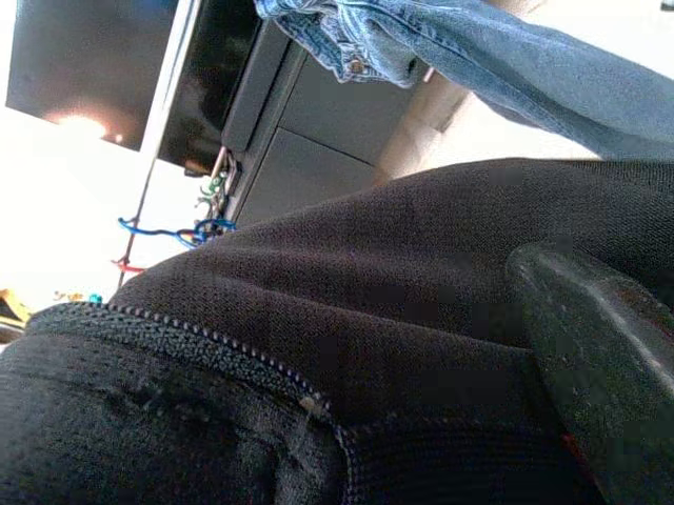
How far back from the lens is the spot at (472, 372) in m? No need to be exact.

The depth is 0.08 metres.

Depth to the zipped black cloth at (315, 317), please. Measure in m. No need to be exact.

Roughly 0.07 metres from the viewpoint.

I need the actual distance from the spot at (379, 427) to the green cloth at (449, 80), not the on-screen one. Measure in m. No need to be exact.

I can't see the green cloth here.

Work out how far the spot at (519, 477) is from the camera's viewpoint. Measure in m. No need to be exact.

Maybe 0.07 metres.

